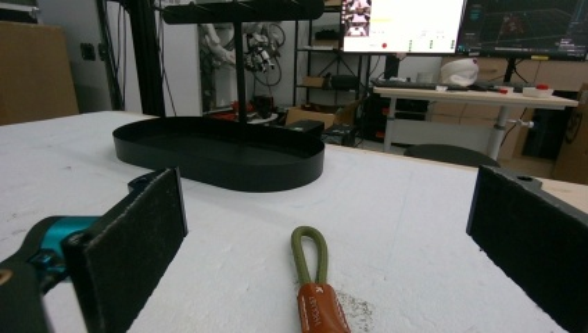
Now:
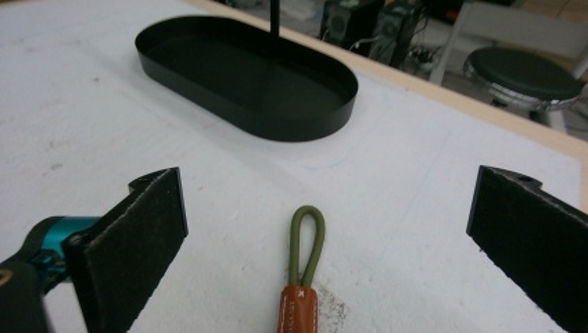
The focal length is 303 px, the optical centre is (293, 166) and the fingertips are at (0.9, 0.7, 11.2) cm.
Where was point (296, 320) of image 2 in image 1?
[321, 311]
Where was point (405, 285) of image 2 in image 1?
[421, 277]
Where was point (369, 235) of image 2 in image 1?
[370, 245]
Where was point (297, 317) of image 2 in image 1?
[321, 309]
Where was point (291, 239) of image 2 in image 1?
[295, 253]
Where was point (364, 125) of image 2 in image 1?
[336, 176]
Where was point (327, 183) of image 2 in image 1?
[317, 215]
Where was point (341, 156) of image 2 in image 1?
[323, 196]
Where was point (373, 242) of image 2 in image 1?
[376, 249]
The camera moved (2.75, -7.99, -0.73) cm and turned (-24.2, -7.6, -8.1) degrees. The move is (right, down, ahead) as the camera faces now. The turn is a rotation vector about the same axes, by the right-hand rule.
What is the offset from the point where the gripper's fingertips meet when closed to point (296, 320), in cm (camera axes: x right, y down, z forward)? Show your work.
Match in image 1: (321, 311)
Lens distortion: small
Without the rotation = (321, 311) rotated by (24.2, 7.6, 8.1) degrees = (347, 180)
Parallax in y = 180 - 320 = -140 px
Pixels from centre = 180 - 166 = 14 px
Depth = (focal length * move down - pixels from centre * move ahead) / parallax = (303 * (-7.99) - 14 * (-0.73)) / (-140) = (-2420.97 - (-10.22)) / (-140) = -2410.75 / (-140) = 17.2 cm
Right of the camera: about 0.1 cm
Down from the camera: about 8.9 cm
From the fingertips = (right, down, depth) - fingertips = (0.1, 8.9, 17.2) - (0.9, 0.7, 11.2) = (-0.8, 8.2, 6.0) cm
Between the fingers? no
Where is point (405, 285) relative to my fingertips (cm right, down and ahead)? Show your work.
Match in image 1: (421, 277)
Lens distortion: small
Without the rotation = (421, 277) rotated by (24.2, 7.6, 8.1) degrees = (452, 167)
Parallax in y = 167 - 285 = -118 px
Pixels from centre = 167 - 166 = 1 px
Depth = (focal length * move down - pixels from centre * move ahead) / parallax = (303 * (-7.99) - 1 * (-0.73)) / (-118) = (-2420.97 - (-0.73)) / (-118) = -2420.24 / (-118) = 20.5 cm
Right of the camera = (x - centre x) * depth / focal length = (405 - 293) * 20.5 / 303 = 7.6 cm
Down from the camera = (y - centre y) * depth / focal length = (285 - 166) * 20.5 / 303 = 8.1 cm
From the fingertips = (right, down, depth) - fingertips = (7.6, 8.1, 20.5) - (0.9, 0.7, 11.2) = (6.7, 7.4, 9.3) cm
Between the fingers? no
